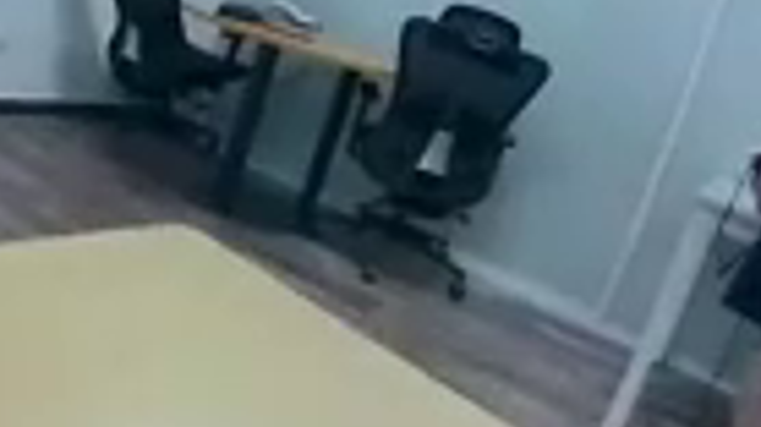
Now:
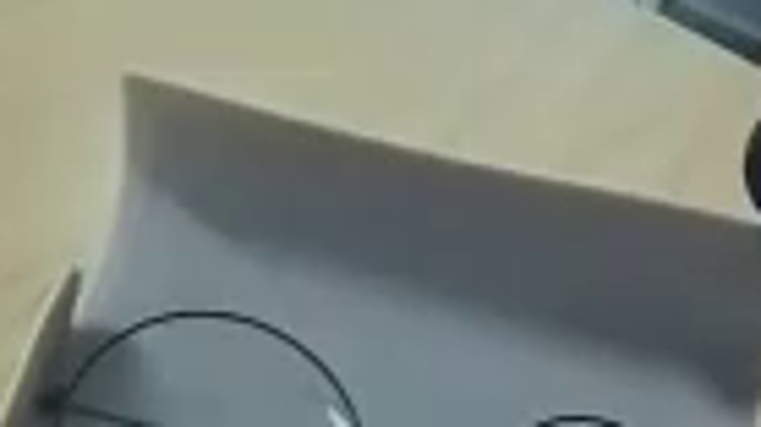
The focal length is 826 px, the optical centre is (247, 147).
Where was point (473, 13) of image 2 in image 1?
out of view
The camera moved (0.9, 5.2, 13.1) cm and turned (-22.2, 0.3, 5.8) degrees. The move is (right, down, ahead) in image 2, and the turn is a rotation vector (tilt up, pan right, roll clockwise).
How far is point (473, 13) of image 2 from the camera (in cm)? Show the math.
Match in image 1: out of view, so can't triangulate
Estimated depth ≈ 35.5 cm
